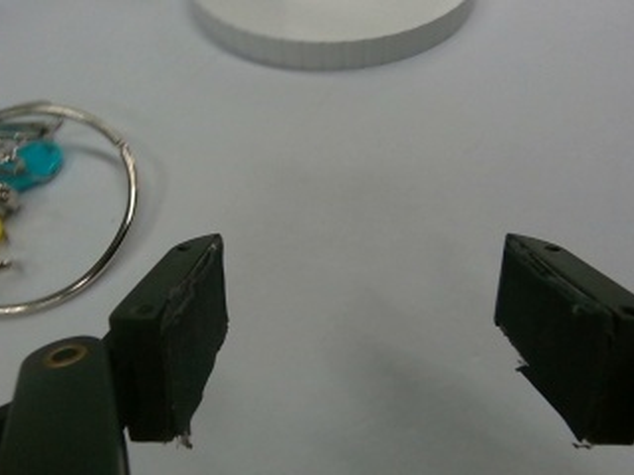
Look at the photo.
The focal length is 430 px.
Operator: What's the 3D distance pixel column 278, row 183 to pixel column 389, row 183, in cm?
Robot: 4.5 cm
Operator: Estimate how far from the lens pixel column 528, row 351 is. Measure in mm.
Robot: 86 mm
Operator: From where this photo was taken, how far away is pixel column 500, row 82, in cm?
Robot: 20.5 cm
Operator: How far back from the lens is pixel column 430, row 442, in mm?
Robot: 123 mm
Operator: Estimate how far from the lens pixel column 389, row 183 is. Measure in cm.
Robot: 17.4 cm
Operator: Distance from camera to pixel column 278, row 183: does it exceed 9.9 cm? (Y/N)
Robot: Y
